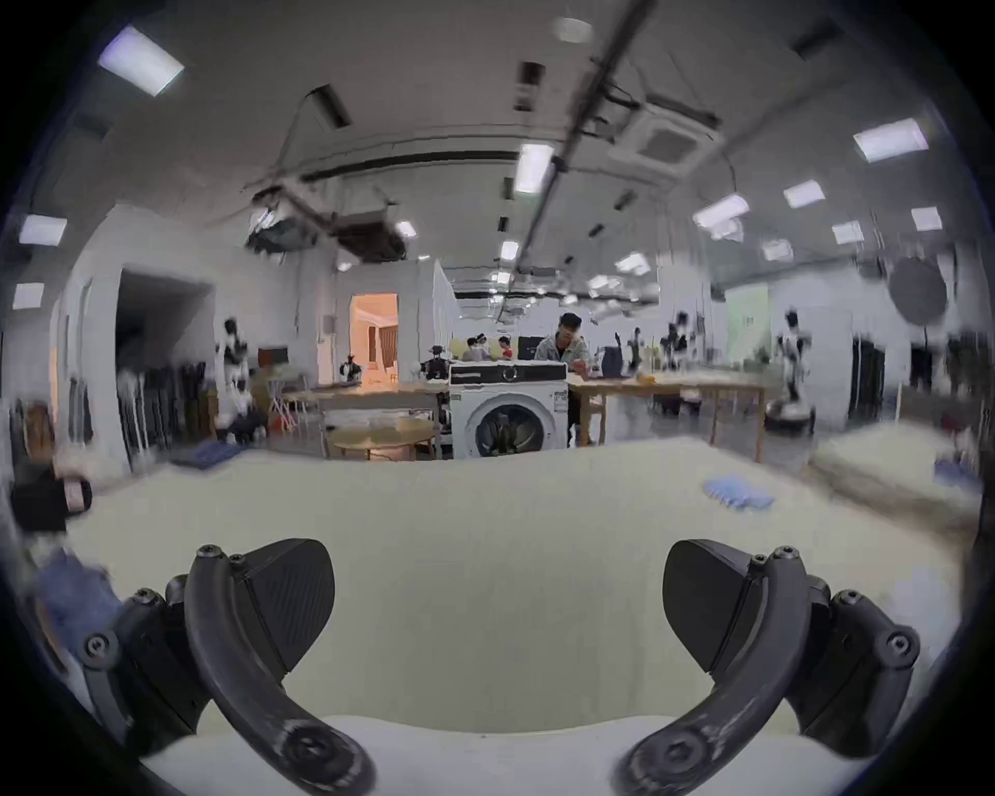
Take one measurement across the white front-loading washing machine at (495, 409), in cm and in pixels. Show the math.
True span ~ 57.9 cm
Opposite edges: (450, 410), (567, 408)
Span in the image = sqrt((567 - 450)**2 + (410 - 408)**2) = 117 px
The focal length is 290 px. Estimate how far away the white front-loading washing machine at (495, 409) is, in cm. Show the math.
Distance from the camera = focal length * true span / span in the image = 290 * 57.9 / 117 = 143.5 cm
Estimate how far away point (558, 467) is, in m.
0.810
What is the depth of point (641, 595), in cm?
31.4
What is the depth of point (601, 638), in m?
0.257
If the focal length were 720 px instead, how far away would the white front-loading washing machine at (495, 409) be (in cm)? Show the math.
Distance from the camera = focal length * true span / span in the image = 720 * 57.9 / 117 = 356.3 cm
